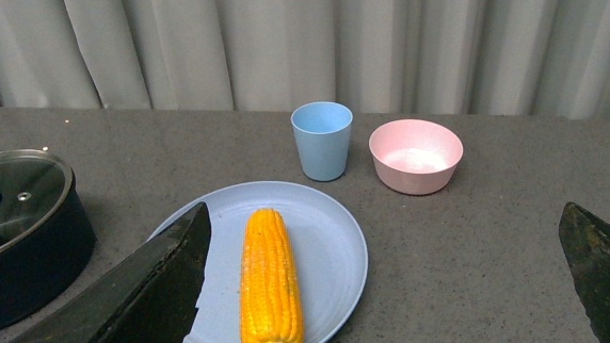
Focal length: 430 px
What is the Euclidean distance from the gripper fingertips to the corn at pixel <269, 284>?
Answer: 29.2 cm
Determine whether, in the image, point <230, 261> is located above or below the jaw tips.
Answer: below
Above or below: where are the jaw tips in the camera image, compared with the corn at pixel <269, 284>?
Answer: above
